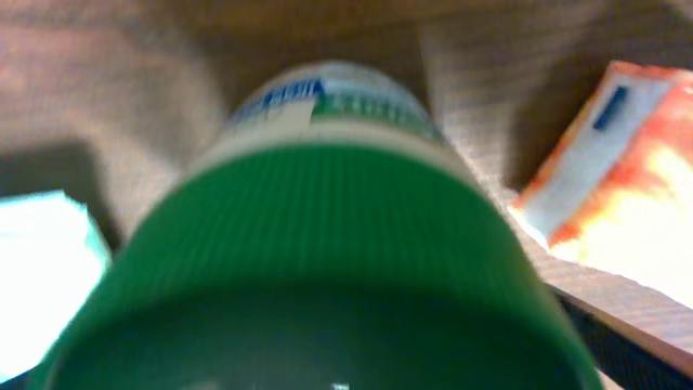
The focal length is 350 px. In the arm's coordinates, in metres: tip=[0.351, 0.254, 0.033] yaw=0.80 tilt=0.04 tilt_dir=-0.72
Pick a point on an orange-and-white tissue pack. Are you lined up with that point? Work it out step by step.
Orange-and-white tissue pack: at (602, 206)
Going straight down, the gripper lands at: (343, 238)
Gap right in the image: about 0.066 m
Gap up in the image: about 0.031 m
Image right, in the arm's axes = (cos(yaw), sin(yaw)) = (cos(0.80), sin(0.80)) = (0.697, 0.717)
Image up, in the arm's axes = (-sin(yaw), cos(yaw)) = (-0.717, 0.697)
Move = gap right * image right + gap up * image up = 0.066 * (0.697, 0.717) + 0.031 * (-0.717, 0.697) = (0.024, 0.069) m
New position = tip + move = (0.351, 0.254) + (0.024, 0.069) = (0.375, 0.323) m
Distance to move = sqrt(0.024^2 + 0.069^2) = 0.073 m
Lined up (within 0.02 m)? 0.073 >= 0.02, so no
